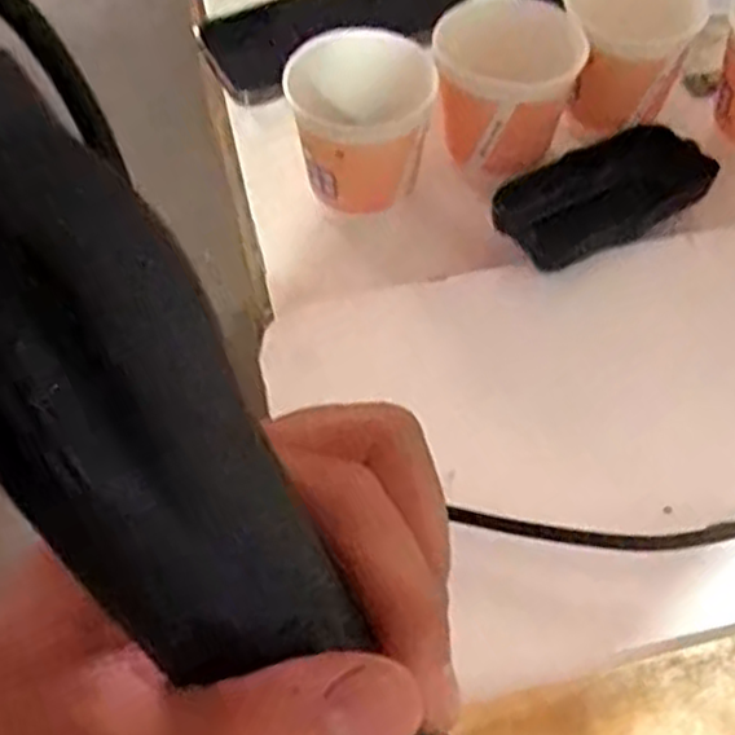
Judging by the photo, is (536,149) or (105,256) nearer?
(105,256)

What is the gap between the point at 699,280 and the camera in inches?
16.78

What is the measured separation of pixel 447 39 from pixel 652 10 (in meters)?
0.105

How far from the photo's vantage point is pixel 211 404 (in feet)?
0.588

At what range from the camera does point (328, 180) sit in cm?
42.9

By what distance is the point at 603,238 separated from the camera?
43.0 centimetres

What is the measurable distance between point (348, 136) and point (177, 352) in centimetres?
25.9

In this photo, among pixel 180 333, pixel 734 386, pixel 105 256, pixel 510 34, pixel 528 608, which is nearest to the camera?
pixel 105 256

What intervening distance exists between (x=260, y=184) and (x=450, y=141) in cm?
10.0

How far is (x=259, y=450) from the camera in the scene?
0.190 meters

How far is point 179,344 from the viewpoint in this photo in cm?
16.6

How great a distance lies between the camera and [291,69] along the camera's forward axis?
416 mm

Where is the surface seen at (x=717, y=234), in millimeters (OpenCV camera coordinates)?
(171, -65, 441)

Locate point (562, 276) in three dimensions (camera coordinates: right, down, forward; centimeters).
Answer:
(9.1, -4.3, 42.3)

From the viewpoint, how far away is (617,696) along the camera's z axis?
12.00 inches

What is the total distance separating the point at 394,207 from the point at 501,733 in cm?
25.4

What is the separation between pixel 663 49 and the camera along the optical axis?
44.2 centimetres

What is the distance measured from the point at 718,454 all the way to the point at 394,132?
19.7 centimetres

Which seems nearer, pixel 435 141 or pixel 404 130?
pixel 404 130

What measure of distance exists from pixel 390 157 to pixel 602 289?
0.115 m

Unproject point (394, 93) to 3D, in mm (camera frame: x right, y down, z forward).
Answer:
(13, -130, 431)

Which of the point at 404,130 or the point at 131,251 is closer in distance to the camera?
the point at 131,251

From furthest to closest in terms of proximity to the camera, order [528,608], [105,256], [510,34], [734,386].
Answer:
1. [510,34]
2. [734,386]
3. [528,608]
4. [105,256]
